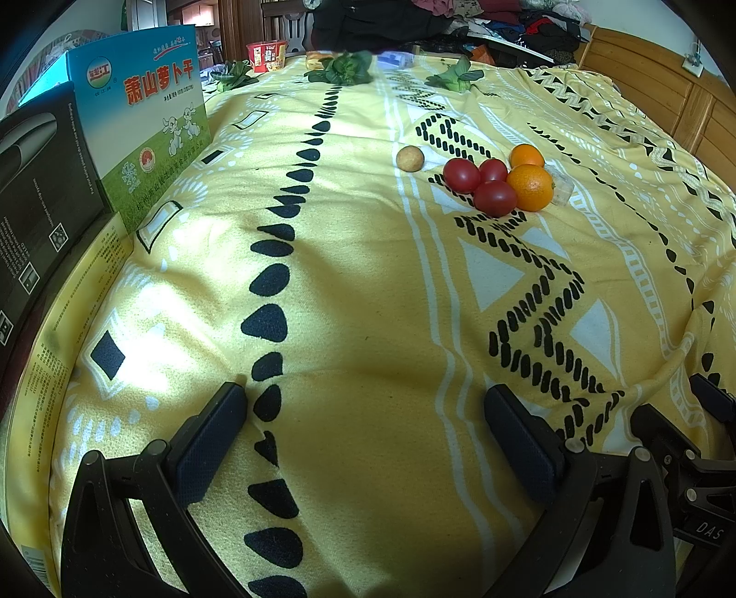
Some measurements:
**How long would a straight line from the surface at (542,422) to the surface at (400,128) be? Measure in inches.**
About 10.3 inches

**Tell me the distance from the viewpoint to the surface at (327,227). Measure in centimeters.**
About 13.4 centimeters

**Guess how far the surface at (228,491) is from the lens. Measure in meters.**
About 0.067 meters

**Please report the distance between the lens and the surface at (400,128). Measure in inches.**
About 9.0 inches

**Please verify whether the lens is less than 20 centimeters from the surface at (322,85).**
No

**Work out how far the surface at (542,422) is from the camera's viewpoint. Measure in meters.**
About 0.070 meters

